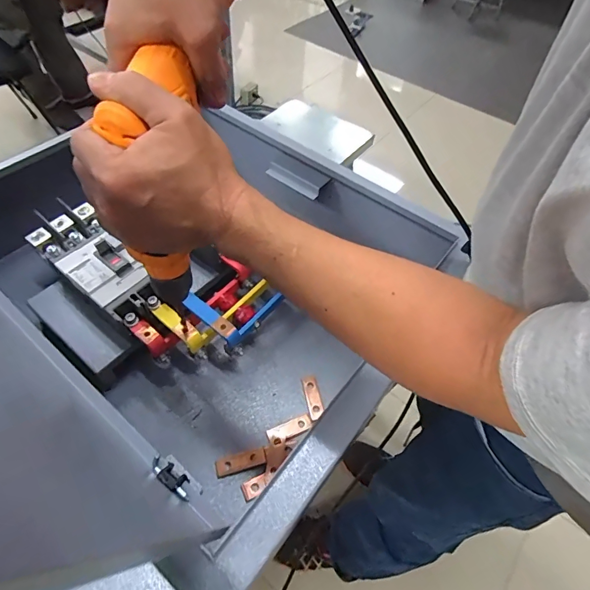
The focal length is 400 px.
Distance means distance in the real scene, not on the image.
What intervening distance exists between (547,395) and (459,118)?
249.0 cm

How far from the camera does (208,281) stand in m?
0.59

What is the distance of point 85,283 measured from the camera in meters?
0.49

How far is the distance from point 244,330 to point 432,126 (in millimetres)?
2241

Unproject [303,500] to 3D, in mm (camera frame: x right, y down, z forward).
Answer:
(7, 174, 345)

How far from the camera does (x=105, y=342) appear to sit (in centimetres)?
51.9

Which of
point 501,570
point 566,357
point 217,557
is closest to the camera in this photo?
point 566,357

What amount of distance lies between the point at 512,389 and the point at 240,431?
37.7 centimetres

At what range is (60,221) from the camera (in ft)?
1.87

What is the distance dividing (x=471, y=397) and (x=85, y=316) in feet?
1.57

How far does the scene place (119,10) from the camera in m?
0.24

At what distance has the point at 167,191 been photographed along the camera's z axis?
252 millimetres

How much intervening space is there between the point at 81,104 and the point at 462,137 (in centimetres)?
208.0

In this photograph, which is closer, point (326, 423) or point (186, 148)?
point (186, 148)

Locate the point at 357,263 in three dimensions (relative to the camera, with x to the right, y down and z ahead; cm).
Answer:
(4.3, -2.1, 27.2)

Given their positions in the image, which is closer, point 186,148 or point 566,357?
point 566,357

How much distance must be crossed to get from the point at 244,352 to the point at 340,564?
1.929 ft

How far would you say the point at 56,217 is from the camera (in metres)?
0.57

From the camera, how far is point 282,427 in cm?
52.0

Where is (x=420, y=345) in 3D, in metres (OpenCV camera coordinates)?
(0.081, 0.032, 0.258)

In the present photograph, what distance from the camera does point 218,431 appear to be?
0.52 m

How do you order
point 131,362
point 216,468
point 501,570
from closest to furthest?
point 216,468
point 131,362
point 501,570

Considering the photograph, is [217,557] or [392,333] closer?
[392,333]
